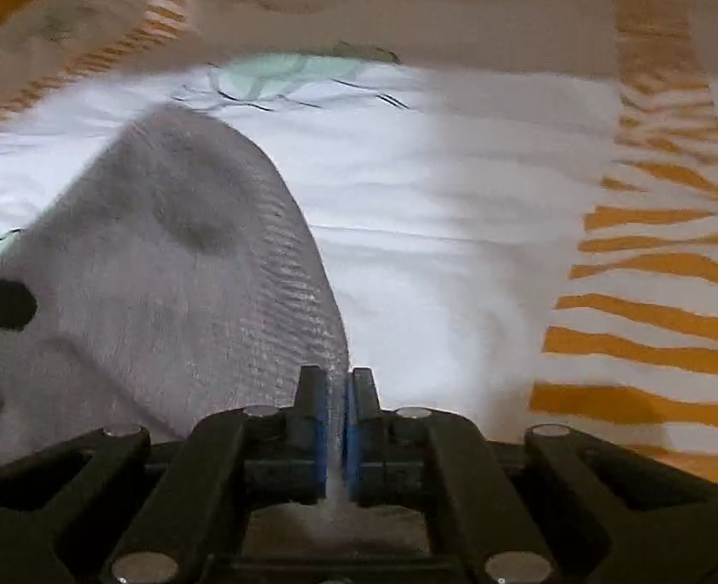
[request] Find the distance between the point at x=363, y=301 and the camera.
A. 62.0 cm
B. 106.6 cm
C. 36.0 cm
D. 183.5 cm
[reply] C
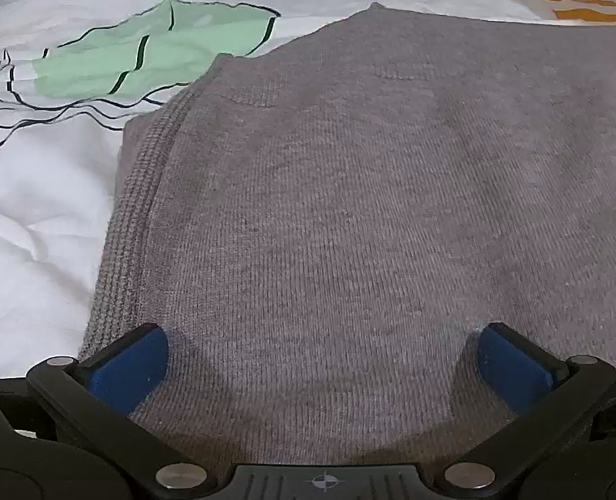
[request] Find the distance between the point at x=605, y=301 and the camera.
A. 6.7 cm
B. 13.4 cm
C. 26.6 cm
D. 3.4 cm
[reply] B
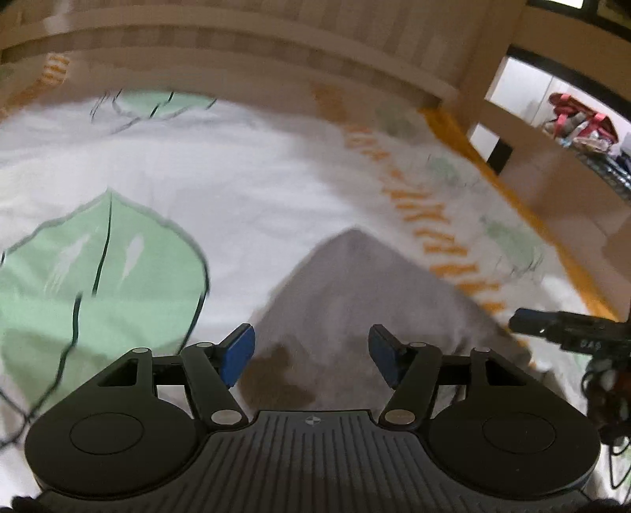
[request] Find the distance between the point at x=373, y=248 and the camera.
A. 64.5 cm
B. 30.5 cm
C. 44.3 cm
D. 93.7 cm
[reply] B
